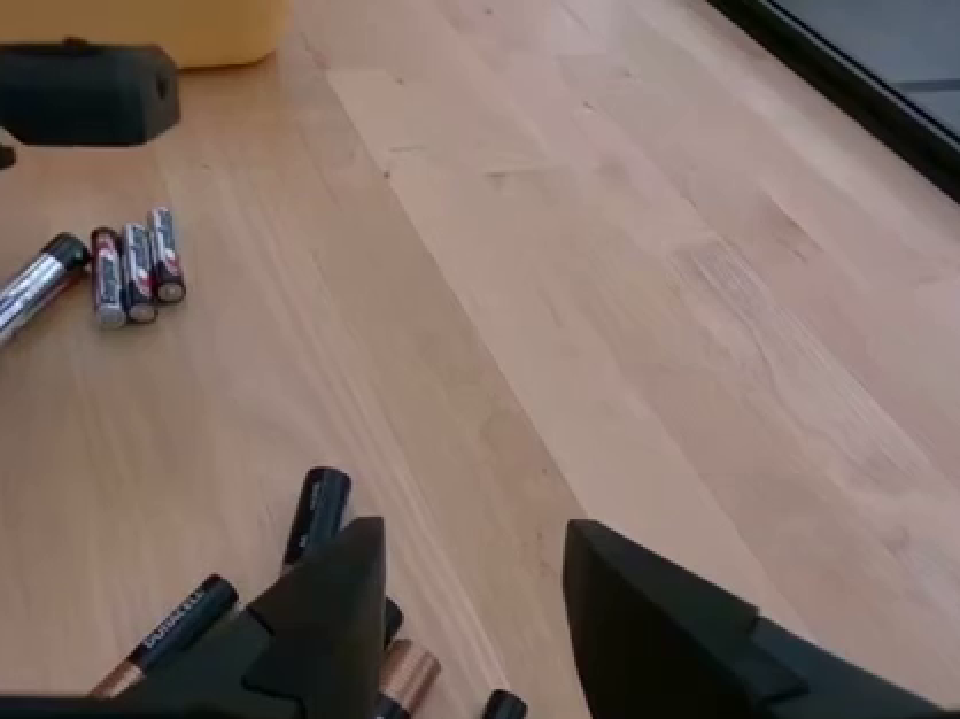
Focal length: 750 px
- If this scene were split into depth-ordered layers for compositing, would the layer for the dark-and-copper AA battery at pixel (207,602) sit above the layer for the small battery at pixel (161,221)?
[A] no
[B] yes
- [B]
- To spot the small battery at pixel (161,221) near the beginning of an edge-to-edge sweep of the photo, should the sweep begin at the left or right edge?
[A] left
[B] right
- [A]
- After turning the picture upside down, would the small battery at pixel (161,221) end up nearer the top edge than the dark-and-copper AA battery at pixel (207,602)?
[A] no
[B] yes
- [A]
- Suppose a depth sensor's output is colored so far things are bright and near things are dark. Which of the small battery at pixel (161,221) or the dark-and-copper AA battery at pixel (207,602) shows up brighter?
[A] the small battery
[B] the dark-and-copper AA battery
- [A]
